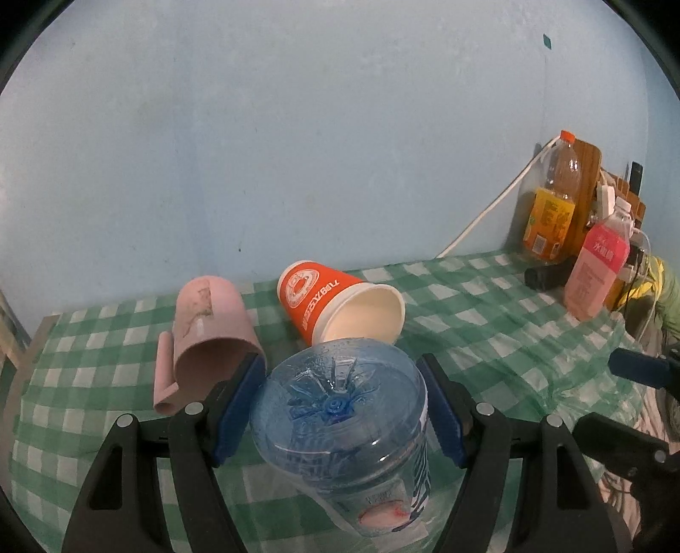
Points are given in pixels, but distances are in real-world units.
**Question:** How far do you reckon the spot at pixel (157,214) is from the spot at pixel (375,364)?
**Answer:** roughly 285 mm

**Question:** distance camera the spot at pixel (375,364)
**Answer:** roughly 91 mm

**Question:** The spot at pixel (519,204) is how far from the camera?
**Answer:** roughly 390 mm

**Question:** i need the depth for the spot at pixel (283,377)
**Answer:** roughly 92 mm

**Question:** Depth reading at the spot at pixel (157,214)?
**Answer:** roughly 237 mm

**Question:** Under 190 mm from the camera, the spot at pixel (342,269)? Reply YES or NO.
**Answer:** NO

